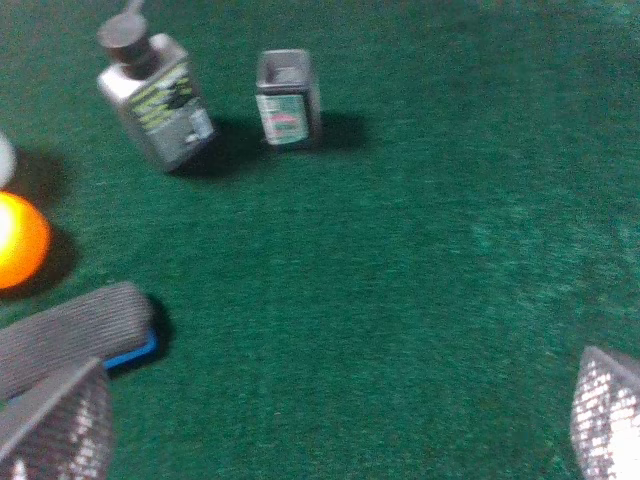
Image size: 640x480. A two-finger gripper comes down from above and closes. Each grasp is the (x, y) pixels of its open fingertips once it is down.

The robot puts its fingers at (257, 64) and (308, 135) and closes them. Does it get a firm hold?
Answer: Yes

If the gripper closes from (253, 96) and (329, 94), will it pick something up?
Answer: Yes

